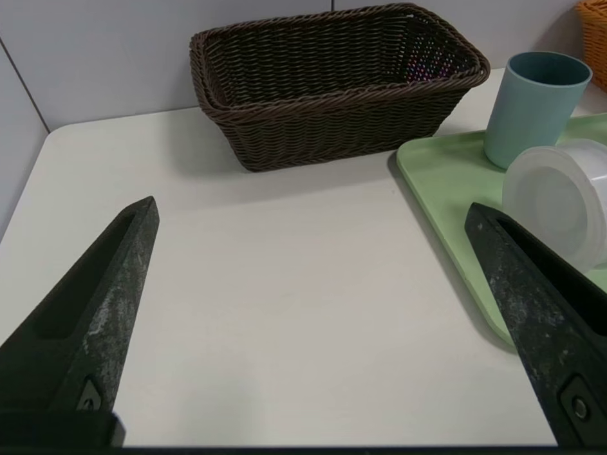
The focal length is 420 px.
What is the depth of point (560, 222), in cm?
32.7
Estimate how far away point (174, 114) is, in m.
0.575
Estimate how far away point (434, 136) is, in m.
0.507
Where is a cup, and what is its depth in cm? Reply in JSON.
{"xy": [533, 105], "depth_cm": 38.1}
